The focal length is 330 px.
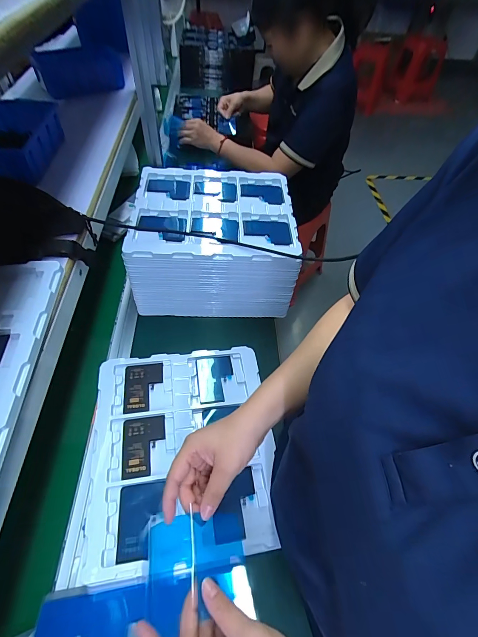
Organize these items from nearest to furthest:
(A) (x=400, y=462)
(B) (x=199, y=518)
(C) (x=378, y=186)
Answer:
(A) (x=400, y=462), (B) (x=199, y=518), (C) (x=378, y=186)

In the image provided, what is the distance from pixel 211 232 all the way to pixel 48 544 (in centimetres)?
56.8

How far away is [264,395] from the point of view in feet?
1.242

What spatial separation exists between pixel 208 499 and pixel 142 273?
0.403 m

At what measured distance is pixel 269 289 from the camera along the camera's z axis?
645 millimetres

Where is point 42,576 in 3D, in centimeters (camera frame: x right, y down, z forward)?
(-27.9, 36.5, 46.6)

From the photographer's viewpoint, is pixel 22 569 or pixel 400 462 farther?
pixel 22 569

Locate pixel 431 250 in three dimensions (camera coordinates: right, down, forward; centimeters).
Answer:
(12.7, -4.5, 21.7)

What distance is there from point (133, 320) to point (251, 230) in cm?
31.3

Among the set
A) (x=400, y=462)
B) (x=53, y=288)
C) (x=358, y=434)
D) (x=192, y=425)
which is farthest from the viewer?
(x=192, y=425)

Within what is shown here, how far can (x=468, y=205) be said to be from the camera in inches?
7.82

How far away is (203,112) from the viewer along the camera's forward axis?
1221 millimetres

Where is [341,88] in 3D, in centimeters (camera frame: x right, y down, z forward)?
(28.8, -64.7, 92.4)

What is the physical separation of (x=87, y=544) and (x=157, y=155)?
1001mm

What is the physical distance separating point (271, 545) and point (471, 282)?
42.9cm

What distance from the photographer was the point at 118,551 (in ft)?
1.415

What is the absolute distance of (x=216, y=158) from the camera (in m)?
1.094

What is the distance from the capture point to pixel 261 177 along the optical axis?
28.65 inches

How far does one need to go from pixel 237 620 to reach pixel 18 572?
36.5 centimetres

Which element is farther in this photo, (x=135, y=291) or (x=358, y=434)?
(x=135, y=291)

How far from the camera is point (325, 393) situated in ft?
0.850

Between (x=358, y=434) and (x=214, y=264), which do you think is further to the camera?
(x=214, y=264)

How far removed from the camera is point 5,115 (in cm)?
64.0
